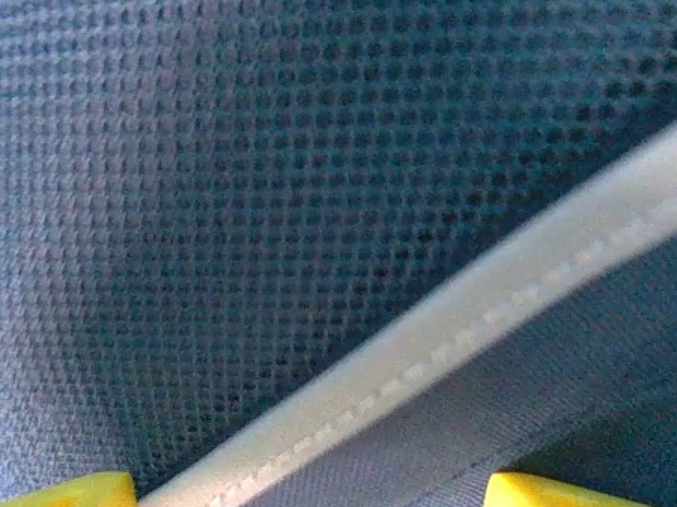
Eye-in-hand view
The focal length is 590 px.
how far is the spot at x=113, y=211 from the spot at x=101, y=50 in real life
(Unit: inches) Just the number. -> 0.8
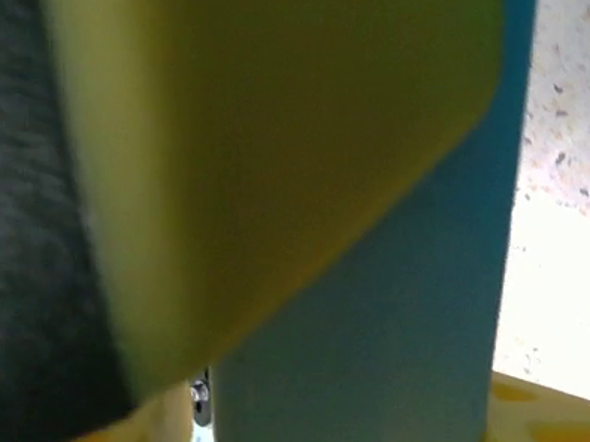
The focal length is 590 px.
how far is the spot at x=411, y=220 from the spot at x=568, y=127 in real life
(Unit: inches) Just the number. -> 5.6
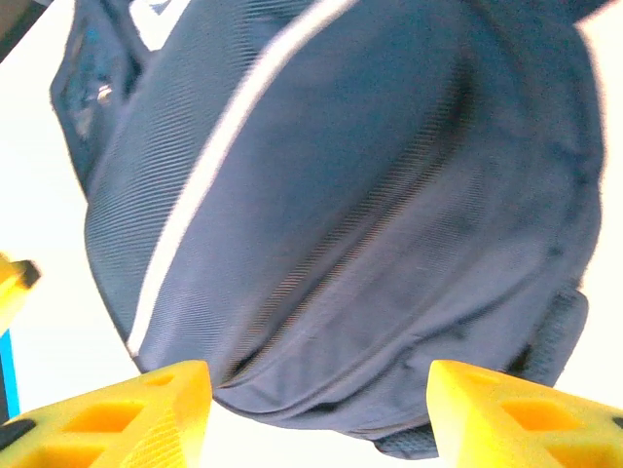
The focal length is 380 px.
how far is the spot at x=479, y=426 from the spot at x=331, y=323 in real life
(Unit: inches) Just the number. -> 4.6
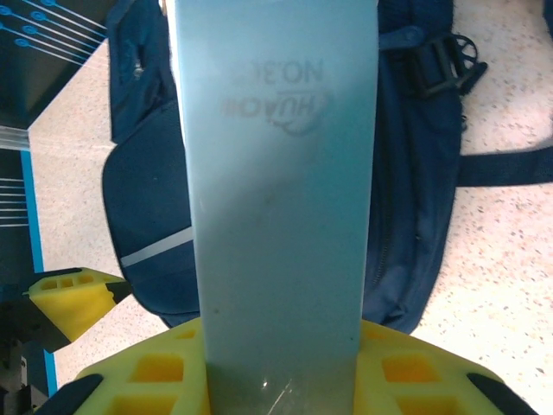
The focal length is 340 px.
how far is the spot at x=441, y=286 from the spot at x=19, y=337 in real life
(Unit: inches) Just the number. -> 12.4
